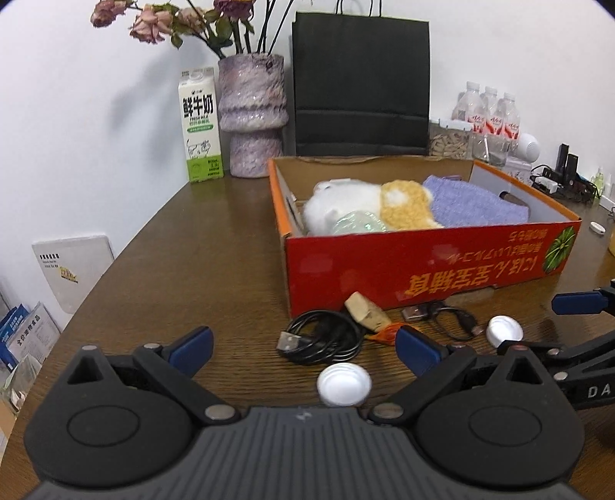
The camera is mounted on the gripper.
What is the distance between the spot at pixel column 334, row 194 and the spot at pixel column 403, row 49, measured point to point?
A) 0.395 m
B) 0.200 m
Answer: A
What's the camera depth reading for the spot at pixel column 238, row 361?
A) 0.182 m
B) 0.268 m
Answer: A
please estimate depth for the spot at pixel column 266, row 138
A) 0.153 m
B) 0.084 m
C) 0.506 m
D) 0.278 m
Answer: C
Give me the direct distance from the spot at pixel column 266, row 138 to the spot at pixel column 238, row 361.
A) 0.439 m
B) 0.164 m
C) 0.269 m
Answer: A
How far back from the lens is the spot at pixel column 403, row 49?
A) 0.201 m
B) 0.404 m
Answer: B
Please give distance of the spot at pixel column 317, row 312 from the spot at pixel column 149, row 57.
A) 0.691 m
B) 0.351 m
Answer: A
distance camera the spot at pixel column 404, row 280
A) 0.570 m
B) 0.200 m
C) 0.337 m
Answer: B
